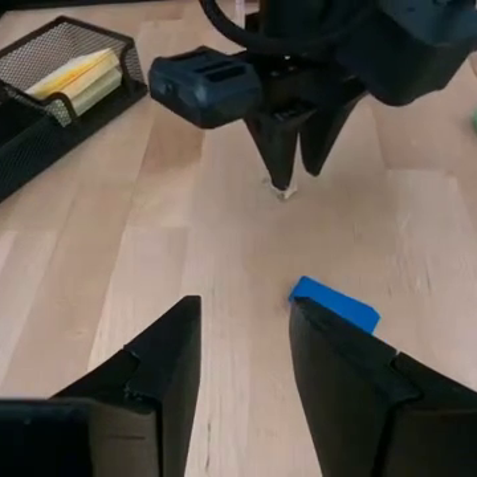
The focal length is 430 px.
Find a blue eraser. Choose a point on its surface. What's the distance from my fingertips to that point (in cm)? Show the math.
Where the fingertips would meet: pixel (247, 318), depth ≈ 11.0 cm
Blue eraser: pixel (365, 313), depth ≈ 24.4 cm
Forward = object depth - fingertip depth = 24.4 - 11.0 = 13.4 cm
Right of the fingertips ≈ 7.9 cm
Down from the fingertips ≈ 2.1 cm
Total distance = √(forward² + right² + down²) = √(13.4² + 7.9² + 2.1²) = 15.7 cm
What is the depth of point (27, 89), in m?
0.41
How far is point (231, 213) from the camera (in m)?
0.31
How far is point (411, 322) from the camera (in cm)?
24.4
